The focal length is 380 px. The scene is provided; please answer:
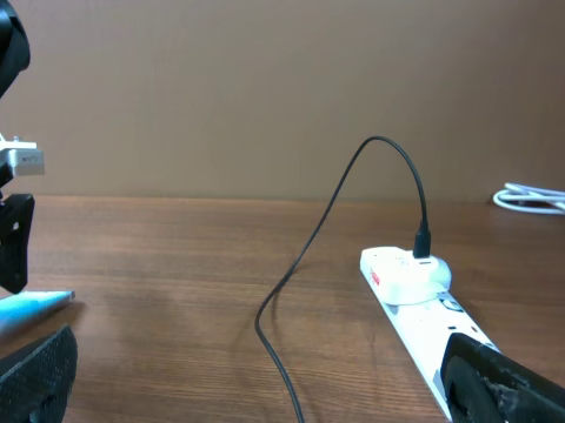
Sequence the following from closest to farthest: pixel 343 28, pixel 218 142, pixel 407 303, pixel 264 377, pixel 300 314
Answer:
pixel 264 377
pixel 407 303
pixel 300 314
pixel 343 28
pixel 218 142

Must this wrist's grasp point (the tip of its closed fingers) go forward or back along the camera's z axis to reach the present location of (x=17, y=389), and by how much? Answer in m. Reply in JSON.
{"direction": "back", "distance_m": 0.025}

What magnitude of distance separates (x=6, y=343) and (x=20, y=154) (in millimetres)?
180

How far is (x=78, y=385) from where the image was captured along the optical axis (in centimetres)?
30.1

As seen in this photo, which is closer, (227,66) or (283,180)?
(227,66)

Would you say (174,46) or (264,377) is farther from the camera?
(174,46)

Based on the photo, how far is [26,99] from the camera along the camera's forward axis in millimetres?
588

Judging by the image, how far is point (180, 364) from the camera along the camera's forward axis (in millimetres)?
324

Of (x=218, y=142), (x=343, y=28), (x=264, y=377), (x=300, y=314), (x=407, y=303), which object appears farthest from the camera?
(x=218, y=142)

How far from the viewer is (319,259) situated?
47.9cm

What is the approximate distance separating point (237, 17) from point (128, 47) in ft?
0.55

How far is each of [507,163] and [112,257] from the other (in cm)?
59.6

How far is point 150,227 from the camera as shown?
55.0cm

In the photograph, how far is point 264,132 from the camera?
600 mm

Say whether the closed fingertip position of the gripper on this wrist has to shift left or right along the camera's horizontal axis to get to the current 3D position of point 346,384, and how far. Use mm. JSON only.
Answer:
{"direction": "right", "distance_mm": 57}

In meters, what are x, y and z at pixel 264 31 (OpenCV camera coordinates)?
(-0.026, -0.256, 0.537)

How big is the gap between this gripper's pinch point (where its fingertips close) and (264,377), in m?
0.24

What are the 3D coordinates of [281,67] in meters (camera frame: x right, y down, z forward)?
(-0.001, -0.211, 0.558)

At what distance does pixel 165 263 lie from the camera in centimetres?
46.3

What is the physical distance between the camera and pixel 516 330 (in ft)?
1.21

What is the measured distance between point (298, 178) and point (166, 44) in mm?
286

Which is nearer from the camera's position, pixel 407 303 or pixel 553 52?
pixel 407 303

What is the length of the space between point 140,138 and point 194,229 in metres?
0.19

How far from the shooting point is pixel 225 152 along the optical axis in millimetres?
617

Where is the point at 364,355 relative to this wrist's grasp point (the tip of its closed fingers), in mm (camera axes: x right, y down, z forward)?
(77, 92, 244)

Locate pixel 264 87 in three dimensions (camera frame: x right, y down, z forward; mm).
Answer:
(-28, -186, 570)

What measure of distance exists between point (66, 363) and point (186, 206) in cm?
54.2
